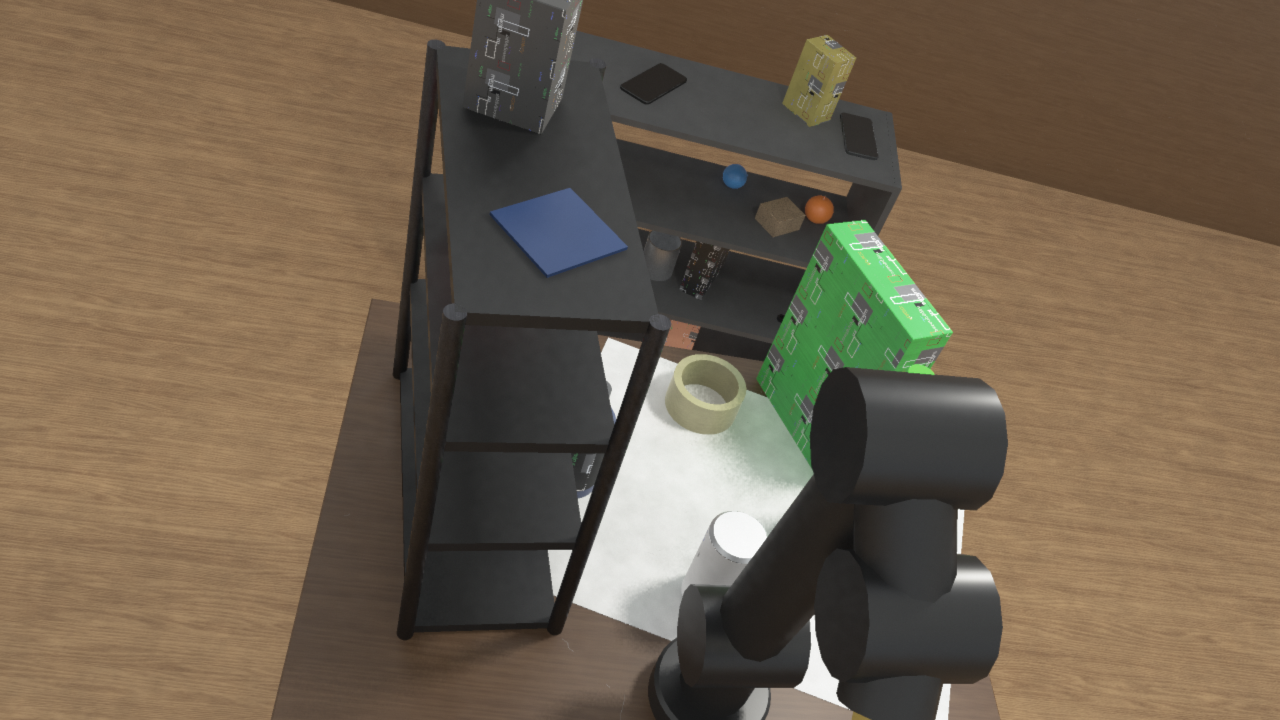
[INFO] the tile near column 558, row 232-to-box near column 847, row 324 depth gap: 0.4 m
[INFO] the box near column 847, row 324 to the tile near column 558, row 232 dist: 0.5 m
[INFO] which farther pixel column 71, row 559 or pixel column 713, row 406: pixel column 71, row 559
[INFO] range offset pixel column 942, row 53 behind pixel column 39, row 419: 1.3 m
